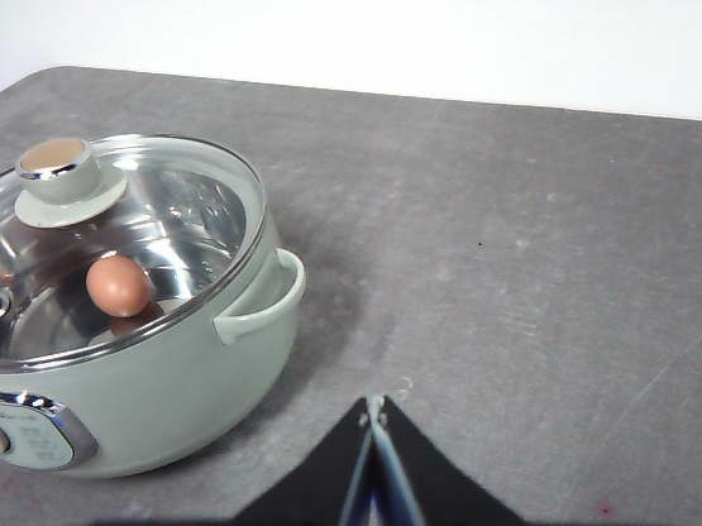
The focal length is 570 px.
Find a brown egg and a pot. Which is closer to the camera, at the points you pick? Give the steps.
Brown egg: pixel (118, 285), depth ≈ 41.9 cm
Pot: pixel (76, 391), depth ≈ 31.4 cm
Depths: 31.4 < 41.9
Closer to the camera: pot
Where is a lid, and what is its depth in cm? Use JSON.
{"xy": [171, 202], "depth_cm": 45.9}
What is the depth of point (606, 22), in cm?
64.1
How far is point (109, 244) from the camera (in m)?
0.46
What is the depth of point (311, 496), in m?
0.09
